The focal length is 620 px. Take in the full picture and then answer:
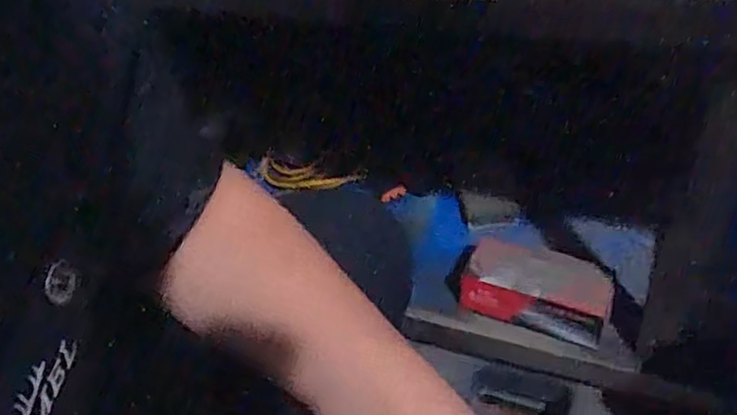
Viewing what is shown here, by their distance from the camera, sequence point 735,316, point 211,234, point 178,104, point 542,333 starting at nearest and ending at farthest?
1. point 211,234
2. point 178,104
3. point 735,316
4. point 542,333

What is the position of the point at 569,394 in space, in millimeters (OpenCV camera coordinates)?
(242, 224, 750)

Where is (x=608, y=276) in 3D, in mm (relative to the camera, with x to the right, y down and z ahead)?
(273, 78, 712)

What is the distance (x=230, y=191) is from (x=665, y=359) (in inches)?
21.55

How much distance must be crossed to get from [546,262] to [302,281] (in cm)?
46.6

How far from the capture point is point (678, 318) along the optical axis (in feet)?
2.231

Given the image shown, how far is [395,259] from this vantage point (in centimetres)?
84.4

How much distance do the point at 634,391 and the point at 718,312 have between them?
12.9 centimetres

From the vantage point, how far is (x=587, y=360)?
72.0 centimetres

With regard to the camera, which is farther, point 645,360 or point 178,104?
point 645,360

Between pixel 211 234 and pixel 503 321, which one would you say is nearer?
pixel 211 234

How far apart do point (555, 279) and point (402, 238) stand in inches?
8.13

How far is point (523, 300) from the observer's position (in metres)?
0.718

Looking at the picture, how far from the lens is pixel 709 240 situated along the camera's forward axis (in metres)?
0.663

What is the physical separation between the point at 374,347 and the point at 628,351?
482 mm

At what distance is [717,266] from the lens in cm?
66.0

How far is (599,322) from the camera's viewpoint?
691 mm

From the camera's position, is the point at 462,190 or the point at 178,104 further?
the point at 462,190

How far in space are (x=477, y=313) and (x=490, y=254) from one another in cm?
7.7

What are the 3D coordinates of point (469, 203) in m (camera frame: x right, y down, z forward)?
(0.125, -0.005, 0.773)

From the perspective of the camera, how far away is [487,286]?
28.72 inches

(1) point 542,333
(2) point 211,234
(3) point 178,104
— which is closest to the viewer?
(2) point 211,234

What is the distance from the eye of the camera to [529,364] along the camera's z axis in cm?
75.8
